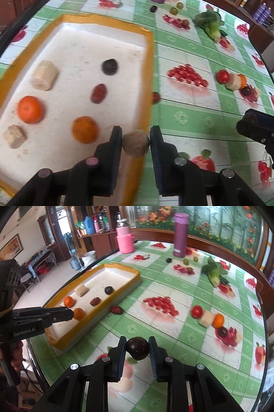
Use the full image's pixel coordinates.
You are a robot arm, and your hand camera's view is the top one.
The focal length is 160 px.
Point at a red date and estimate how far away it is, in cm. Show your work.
Position in the image: (98, 93)
Opposite edges: (94, 103), (103, 84)
Span in the image = √((103 − 94)² + (103 − 84)²) = 21 px
True span ≈ 2.9 cm
Depth = focal length × true span ÷ span in the image = 160 × 2.9 ÷ 21 = 22.1 cm
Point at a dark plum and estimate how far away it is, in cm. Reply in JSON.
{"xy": [109, 66], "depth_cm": 23.8}
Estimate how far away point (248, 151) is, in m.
0.236
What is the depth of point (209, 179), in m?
0.064
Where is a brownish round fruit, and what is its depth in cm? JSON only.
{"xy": [135, 143], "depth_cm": 10.9}
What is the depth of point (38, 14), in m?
0.293
